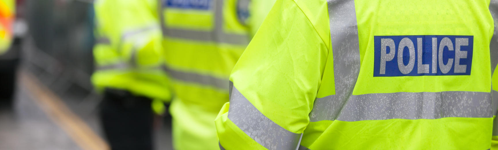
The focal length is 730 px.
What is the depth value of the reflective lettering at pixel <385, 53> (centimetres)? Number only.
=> 140.9
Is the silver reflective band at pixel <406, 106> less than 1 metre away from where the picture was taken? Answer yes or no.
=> No.
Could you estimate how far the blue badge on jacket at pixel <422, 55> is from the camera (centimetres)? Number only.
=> 143.7
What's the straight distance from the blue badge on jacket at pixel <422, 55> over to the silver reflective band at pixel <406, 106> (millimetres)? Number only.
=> 106
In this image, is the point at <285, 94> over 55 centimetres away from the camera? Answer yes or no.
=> Yes.
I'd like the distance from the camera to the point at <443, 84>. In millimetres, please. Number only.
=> 1464
